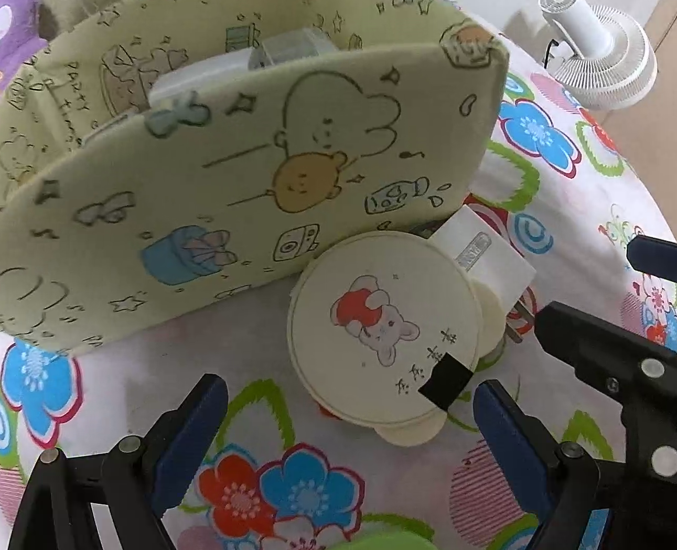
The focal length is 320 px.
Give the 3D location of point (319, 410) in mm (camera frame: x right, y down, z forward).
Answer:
(-8, 55, 123)

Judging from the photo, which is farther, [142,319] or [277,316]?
[277,316]

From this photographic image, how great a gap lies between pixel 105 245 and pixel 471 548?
0.597ft

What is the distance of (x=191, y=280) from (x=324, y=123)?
0.230ft

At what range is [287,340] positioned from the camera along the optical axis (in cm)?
13.4

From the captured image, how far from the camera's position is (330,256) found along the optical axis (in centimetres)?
12.4

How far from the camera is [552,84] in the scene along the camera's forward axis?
0.24m

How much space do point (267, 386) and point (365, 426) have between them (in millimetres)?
43

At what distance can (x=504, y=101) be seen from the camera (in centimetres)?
21.0

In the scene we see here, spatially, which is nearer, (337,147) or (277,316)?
(337,147)

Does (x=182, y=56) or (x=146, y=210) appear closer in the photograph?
(x=146, y=210)

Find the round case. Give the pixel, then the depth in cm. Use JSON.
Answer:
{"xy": [382, 336], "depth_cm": 11.5}

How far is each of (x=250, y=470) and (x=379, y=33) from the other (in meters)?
0.19

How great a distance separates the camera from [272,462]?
11.4 cm

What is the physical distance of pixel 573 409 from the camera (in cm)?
12.4

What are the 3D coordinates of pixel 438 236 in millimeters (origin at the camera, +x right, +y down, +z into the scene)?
(41, -16, 128)

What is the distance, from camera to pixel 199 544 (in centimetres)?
9.5

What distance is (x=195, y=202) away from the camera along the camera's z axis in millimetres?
70
